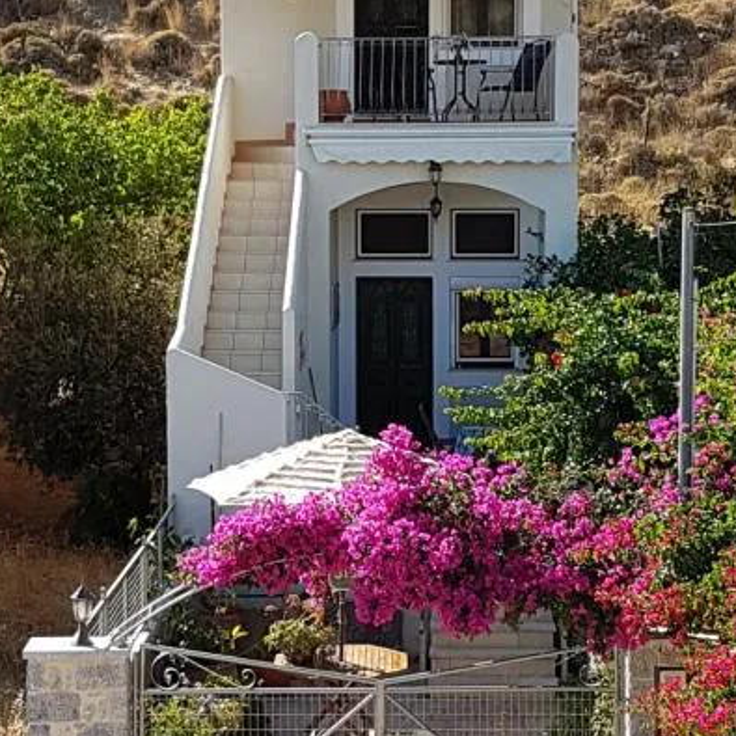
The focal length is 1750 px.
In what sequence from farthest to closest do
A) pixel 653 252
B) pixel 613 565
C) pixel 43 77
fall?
pixel 43 77
pixel 653 252
pixel 613 565

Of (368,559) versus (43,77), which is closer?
(368,559)

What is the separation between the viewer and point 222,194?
2196 cm

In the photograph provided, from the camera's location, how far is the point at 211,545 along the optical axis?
1169 cm

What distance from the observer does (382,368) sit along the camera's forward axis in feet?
74.8

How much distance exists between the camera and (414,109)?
22.3m

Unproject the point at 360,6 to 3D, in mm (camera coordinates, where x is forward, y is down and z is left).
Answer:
(23079, -4751, 97)

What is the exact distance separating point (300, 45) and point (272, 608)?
740 cm

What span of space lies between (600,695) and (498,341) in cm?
1084

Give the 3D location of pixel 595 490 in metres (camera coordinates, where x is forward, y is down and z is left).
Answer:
(12.49, 0.88, -1.62)

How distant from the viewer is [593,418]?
15.2m

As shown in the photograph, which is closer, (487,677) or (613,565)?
(613,565)

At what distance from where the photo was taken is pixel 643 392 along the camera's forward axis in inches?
586

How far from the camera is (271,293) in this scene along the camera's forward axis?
21.0 m

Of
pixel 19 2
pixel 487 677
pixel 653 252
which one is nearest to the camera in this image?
pixel 487 677

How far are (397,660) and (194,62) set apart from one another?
30734 mm

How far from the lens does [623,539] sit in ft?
36.5

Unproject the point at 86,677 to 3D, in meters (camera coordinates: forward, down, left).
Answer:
(11.15, 1.96, 1.79)

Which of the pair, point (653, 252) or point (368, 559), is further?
point (653, 252)

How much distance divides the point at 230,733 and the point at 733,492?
453cm

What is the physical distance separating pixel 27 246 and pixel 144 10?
23075 mm

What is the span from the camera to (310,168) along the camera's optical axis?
21167 millimetres

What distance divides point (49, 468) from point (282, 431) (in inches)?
177
